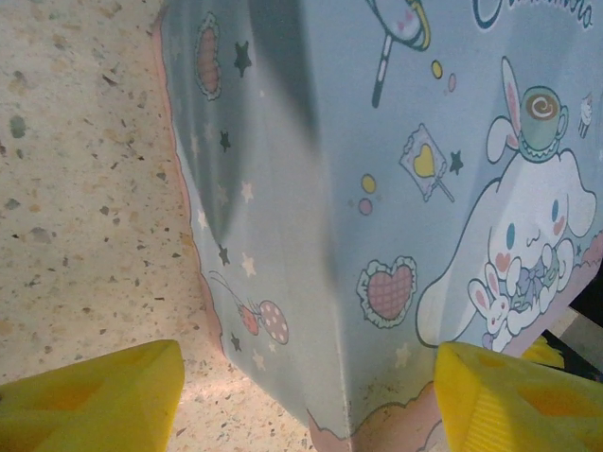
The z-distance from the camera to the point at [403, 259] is 3 inches.
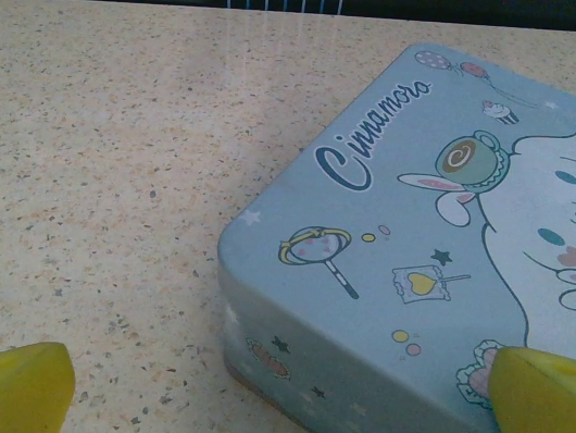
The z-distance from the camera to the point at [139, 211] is 9 inches.
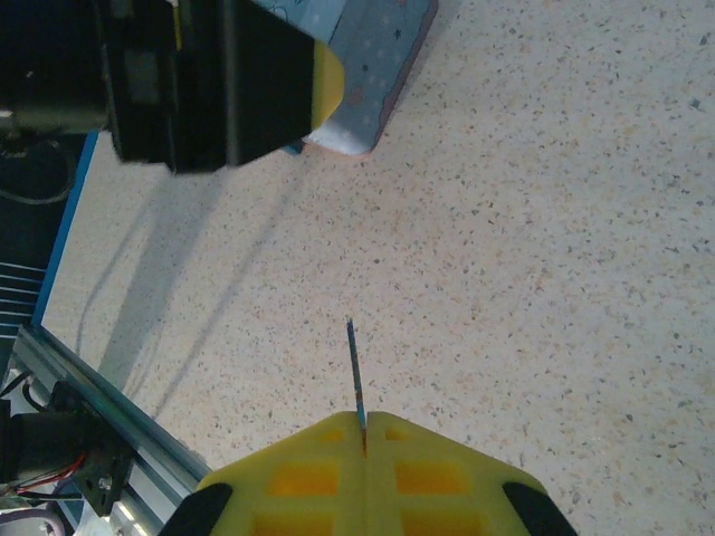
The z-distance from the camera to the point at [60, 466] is 17 inches.
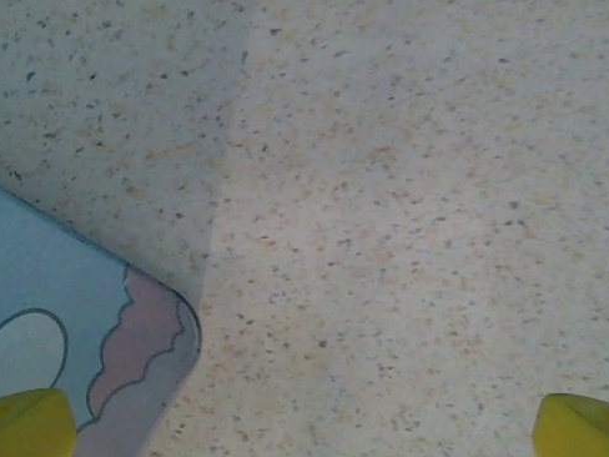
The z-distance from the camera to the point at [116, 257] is 5 inches.
